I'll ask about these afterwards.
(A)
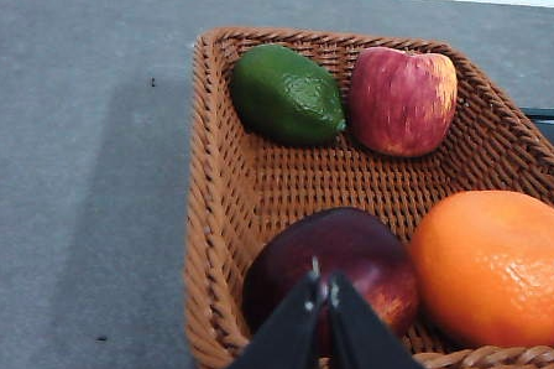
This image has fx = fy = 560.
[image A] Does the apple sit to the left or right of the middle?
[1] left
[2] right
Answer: [2]
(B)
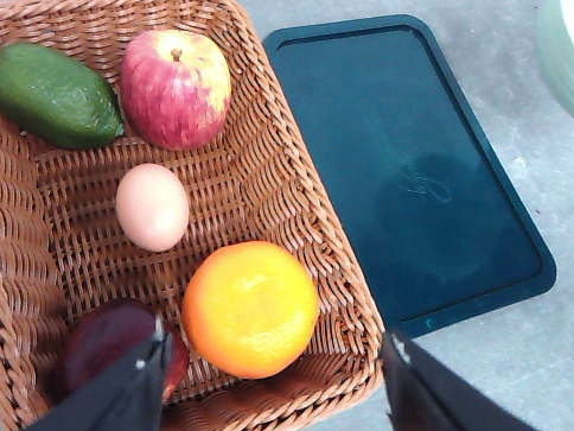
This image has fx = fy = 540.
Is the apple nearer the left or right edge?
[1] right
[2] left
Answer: [2]
